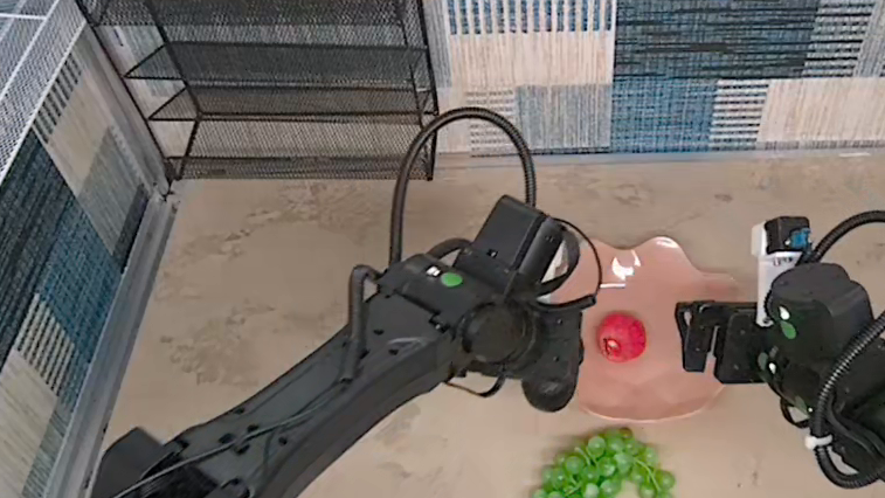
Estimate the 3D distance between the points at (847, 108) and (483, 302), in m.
0.796
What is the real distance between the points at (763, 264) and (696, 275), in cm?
28.2
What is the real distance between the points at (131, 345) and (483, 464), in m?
0.463
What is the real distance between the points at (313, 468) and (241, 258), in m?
0.683
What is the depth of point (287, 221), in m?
1.176
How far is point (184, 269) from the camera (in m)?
1.122
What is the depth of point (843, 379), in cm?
63.8
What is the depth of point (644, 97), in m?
1.202
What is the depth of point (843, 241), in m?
0.722
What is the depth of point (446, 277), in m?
0.623
